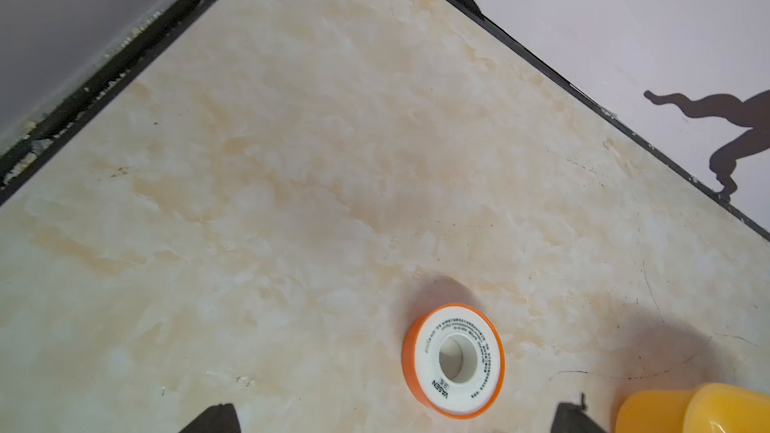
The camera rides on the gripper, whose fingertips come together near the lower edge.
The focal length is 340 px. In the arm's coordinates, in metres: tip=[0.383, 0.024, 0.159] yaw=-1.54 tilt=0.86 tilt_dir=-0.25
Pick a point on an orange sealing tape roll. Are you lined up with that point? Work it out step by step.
Orange sealing tape roll: pixel (452, 358)
Going straight down, the gripper lands at: (321, 391)
Error right in the picture ≈ 0.099 m
Error up in the picture ≈ 0.020 m
Picture right, in the arm's axes = (cos(yaw), sin(yaw)) = (cos(-1.54), sin(-1.54)) = (0.031, -1.000)
Picture up, in the arm's axes = (-sin(yaw), cos(yaw)) = (1.000, 0.031)
Move = error right × picture right + error up × picture up = 0.099 × (0.031, -1.000) + 0.020 × (1.000, 0.031) = (0.023, -0.098) m
Target = tip + move = (0.383, 0.024) + (0.023, -0.098) = (0.406, -0.074) m
Distance to move = √(0.023² + (-0.098)²) = 0.101 m
Lined up (within 0.02 m)? 0.101 ≥ 0.02, so no
